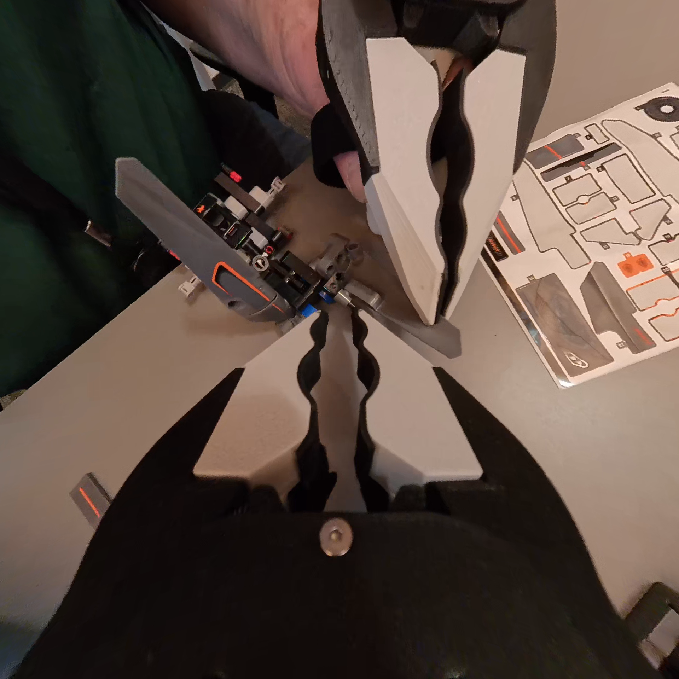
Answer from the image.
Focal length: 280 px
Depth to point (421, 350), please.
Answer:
~0.169 m
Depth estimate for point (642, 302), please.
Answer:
~0.154 m
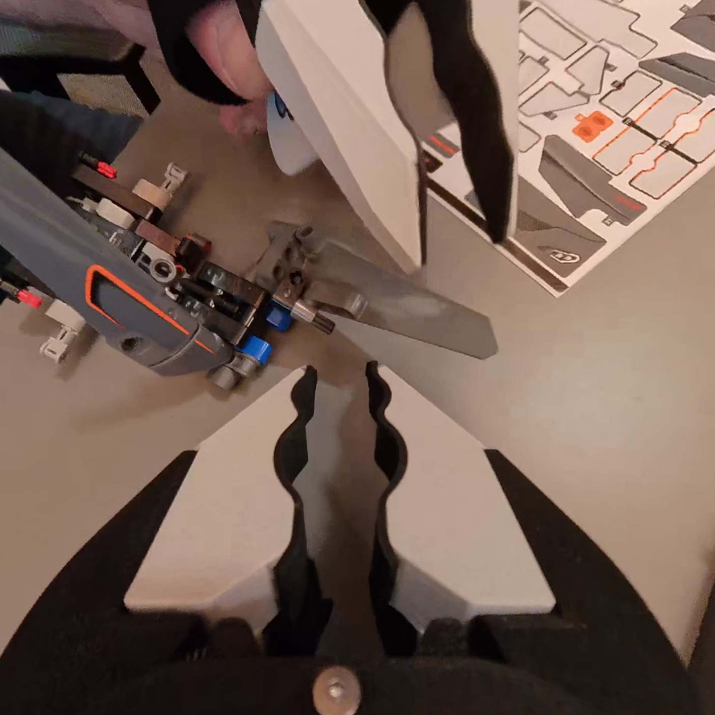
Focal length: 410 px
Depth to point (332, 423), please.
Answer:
~0.160 m
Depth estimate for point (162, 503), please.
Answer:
~0.075 m
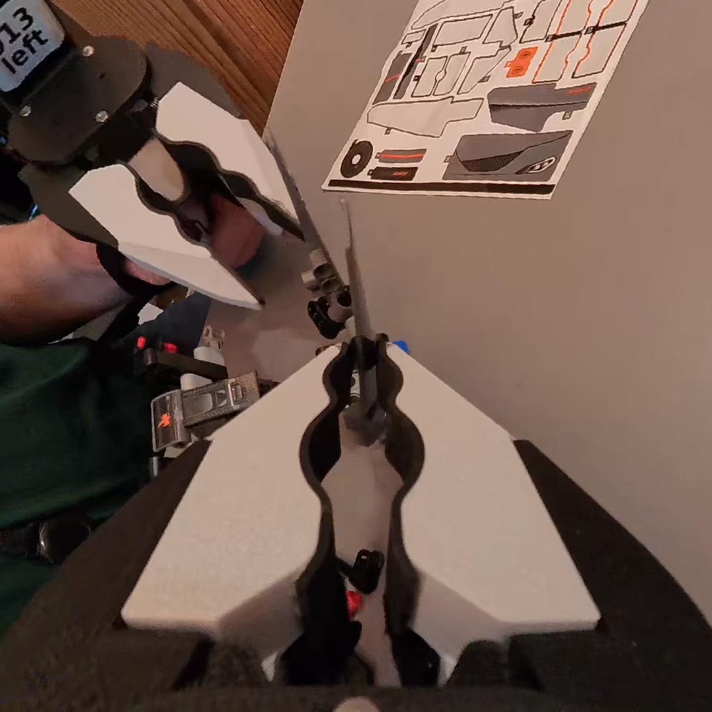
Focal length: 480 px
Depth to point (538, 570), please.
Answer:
~0.067 m
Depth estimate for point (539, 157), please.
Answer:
~0.211 m
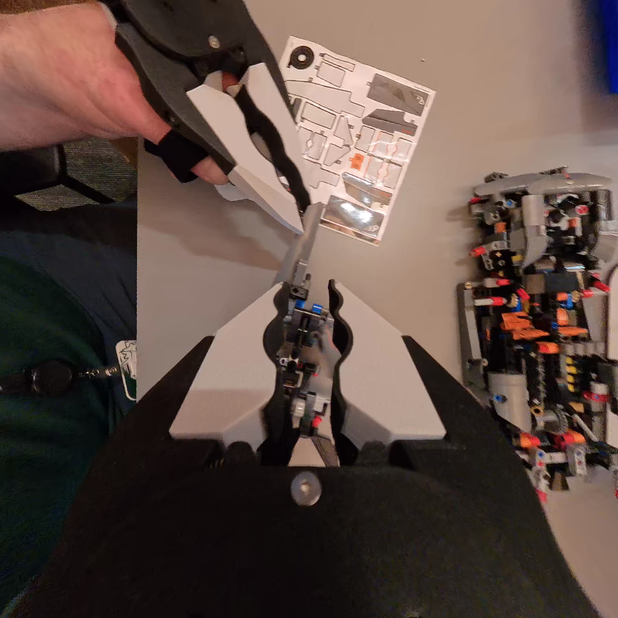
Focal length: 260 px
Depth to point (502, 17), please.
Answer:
~0.251 m
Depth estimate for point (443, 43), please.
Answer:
~0.250 m
